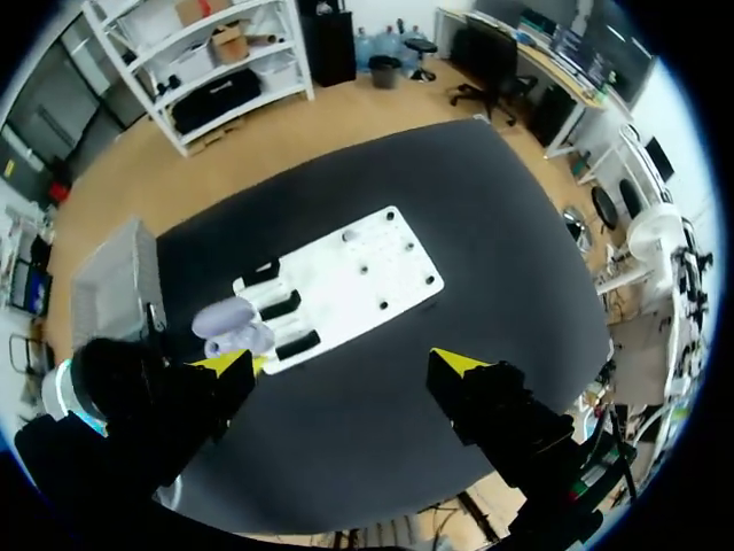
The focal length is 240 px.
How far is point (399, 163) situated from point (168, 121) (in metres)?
1.911

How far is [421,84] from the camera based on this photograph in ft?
5.443

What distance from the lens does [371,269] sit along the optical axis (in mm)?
363

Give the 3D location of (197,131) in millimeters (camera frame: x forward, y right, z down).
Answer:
(1412, -1203, -1076)

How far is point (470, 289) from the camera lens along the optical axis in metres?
0.352

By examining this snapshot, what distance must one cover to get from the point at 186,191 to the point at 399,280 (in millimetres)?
1736

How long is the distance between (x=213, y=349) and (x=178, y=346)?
297 millimetres

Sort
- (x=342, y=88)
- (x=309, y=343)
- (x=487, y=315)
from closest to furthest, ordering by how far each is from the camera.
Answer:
1. (x=309, y=343)
2. (x=487, y=315)
3. (x=342, y=88)

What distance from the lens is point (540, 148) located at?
4.668ft

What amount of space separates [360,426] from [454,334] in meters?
0.195

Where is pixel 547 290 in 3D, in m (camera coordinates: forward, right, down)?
(0.341, 0.366, 0.043)

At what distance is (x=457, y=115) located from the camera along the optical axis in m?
1.508

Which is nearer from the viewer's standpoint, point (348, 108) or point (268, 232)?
point (268, 232)

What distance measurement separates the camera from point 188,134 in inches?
55.30

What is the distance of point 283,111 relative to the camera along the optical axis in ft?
5.206

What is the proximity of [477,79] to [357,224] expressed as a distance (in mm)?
2712

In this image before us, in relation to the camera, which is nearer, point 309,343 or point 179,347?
point 309,343

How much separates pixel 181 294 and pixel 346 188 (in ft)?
1.194

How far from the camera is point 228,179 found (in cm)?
139.8

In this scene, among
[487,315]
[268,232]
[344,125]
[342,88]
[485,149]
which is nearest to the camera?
[487,315]

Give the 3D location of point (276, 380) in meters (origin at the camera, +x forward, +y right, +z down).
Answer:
(0.323, -0.110, 0.168)

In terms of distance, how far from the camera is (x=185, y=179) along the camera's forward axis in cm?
144.1

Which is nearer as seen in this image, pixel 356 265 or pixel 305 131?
pixel 356 265
